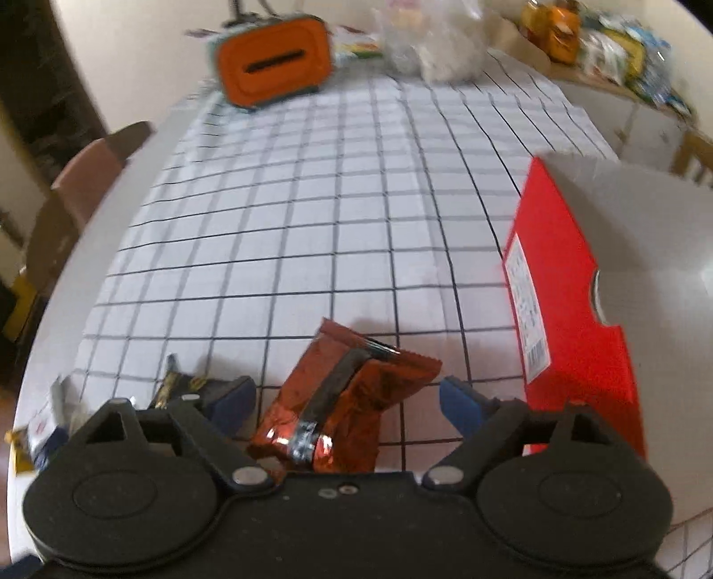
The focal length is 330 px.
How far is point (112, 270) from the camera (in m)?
0.308
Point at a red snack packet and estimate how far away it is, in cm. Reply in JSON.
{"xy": [323, 421], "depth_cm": 15.6}
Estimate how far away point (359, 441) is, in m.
0.159
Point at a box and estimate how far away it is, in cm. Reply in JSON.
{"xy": [610, 248], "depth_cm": 21.6}
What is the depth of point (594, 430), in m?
0.068
